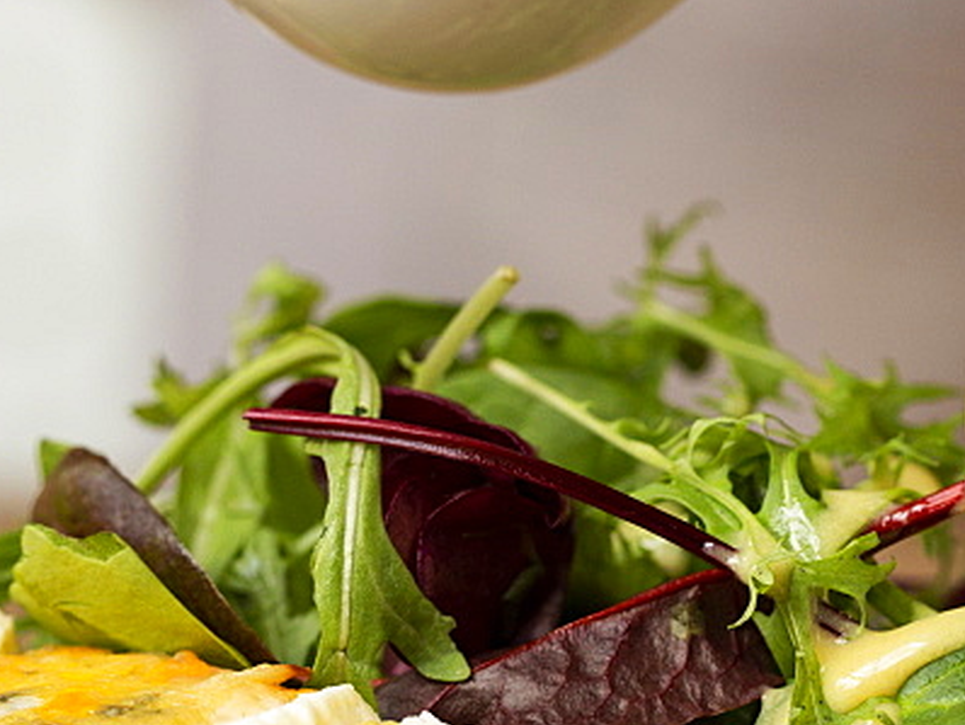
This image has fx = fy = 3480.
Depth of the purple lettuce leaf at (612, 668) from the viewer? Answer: 29.2 centimeters
